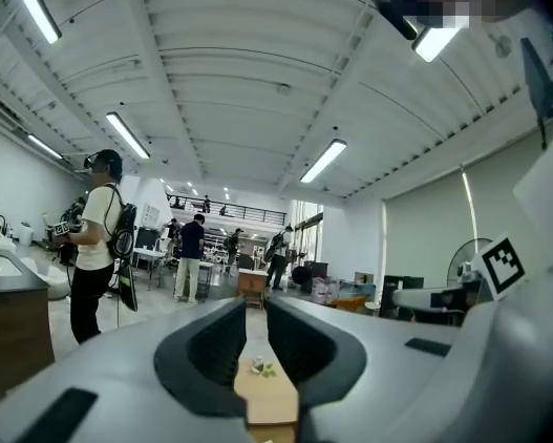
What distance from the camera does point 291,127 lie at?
208.8 cm

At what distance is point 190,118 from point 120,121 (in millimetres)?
1062

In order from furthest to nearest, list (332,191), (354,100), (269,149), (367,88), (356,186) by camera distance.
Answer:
(332,191)
(356,186)
(269,149)
(354,100)
(367,88)

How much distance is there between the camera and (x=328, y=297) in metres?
3.667

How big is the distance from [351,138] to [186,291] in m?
4.239

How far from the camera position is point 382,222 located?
321.9cm

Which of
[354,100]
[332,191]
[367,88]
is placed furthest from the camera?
[332,191]

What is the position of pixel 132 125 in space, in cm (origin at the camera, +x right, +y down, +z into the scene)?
(-247.3, -171.3, 183.6)

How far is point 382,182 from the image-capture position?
10.248 ft

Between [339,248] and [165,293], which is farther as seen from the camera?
[339,248]

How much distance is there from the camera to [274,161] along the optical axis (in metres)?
2.991

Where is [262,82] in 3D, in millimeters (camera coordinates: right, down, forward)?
(-106, -1533, 1400)

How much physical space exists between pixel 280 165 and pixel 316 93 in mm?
1698

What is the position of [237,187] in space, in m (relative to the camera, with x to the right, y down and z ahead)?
(-0.960, -0.857, 3.812)

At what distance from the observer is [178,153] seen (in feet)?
9.184

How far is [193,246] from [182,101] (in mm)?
2360

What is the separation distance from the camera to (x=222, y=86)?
143.1cm

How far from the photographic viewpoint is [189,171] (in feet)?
11.429

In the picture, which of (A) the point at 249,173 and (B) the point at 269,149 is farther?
(A) the point at 249,173

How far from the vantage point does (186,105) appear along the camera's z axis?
1653 mm

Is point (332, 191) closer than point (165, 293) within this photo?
No

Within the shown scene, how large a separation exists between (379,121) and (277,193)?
272.0 centimetres

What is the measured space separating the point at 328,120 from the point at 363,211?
2.593 meters
